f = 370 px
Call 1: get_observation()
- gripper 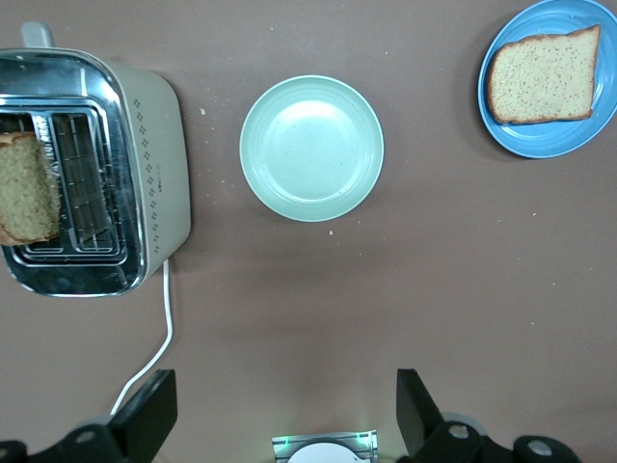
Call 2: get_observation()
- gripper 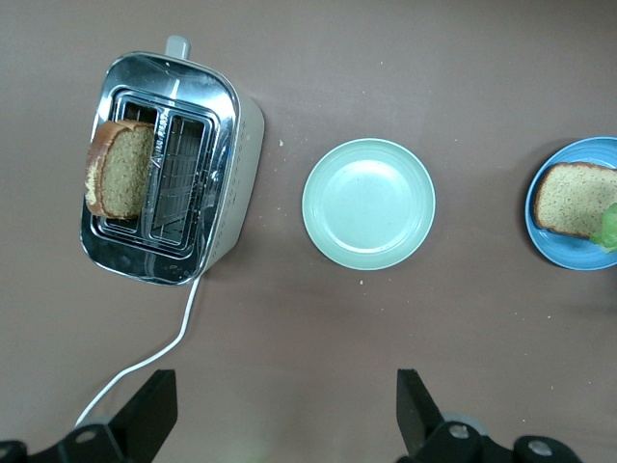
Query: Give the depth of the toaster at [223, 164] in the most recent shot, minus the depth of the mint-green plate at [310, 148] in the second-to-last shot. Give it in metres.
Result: -0.129 metres
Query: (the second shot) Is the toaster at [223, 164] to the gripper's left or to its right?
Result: left
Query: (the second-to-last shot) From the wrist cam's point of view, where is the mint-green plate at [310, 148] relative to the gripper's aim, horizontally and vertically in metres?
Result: right by 0.009 metres, then up by 0.154 metres
